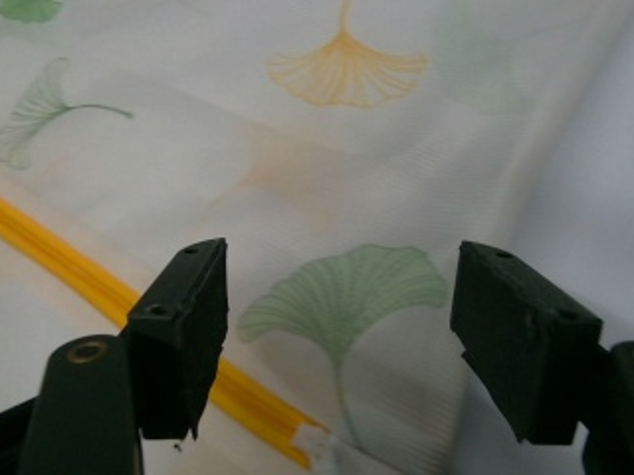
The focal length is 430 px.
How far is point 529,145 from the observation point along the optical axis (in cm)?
14.0

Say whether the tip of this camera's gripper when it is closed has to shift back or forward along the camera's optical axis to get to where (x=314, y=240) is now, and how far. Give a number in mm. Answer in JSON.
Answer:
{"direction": "forward", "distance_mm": 24}

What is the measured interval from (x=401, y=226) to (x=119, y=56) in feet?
0.48

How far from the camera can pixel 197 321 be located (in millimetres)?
73

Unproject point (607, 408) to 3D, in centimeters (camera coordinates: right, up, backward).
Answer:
(4.4, -2.6, -6.6)

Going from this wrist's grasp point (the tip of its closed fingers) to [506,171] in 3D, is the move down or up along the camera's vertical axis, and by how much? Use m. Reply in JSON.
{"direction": "up", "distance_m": 0.027}

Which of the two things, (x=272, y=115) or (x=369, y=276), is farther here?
(x=272, y=115)

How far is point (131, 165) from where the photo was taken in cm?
16.0

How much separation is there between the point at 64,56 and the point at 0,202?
0.247 ft

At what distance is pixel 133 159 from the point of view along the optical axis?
161 mm

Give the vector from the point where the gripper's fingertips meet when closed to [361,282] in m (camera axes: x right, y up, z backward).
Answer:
(0.009, -0.007, -0.017)

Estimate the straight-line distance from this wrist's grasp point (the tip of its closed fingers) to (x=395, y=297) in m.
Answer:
0.03

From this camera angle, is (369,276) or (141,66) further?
(141,66)

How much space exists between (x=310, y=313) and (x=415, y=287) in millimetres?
32

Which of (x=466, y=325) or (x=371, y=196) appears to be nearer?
(x=466, y=325)

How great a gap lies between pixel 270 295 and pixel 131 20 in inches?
5.94

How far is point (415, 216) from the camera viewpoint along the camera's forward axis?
136 mm

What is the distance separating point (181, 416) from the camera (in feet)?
0.22

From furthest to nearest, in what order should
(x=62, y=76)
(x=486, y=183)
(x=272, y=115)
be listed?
(x=62, y=76)
(x=272, y=115)
(x=486, y=183)

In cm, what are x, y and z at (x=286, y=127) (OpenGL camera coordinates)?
(-1.1, 4.0, -15.6)

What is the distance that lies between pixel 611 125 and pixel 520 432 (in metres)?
0.11

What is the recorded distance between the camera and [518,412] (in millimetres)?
76

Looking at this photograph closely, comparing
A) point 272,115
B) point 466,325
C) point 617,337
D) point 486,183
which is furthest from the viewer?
point 272,115

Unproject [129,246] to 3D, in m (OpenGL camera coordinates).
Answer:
(-0.065, -0.003, -0.146)

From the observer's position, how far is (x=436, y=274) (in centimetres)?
12.8

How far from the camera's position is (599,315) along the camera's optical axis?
11.8 centimetres
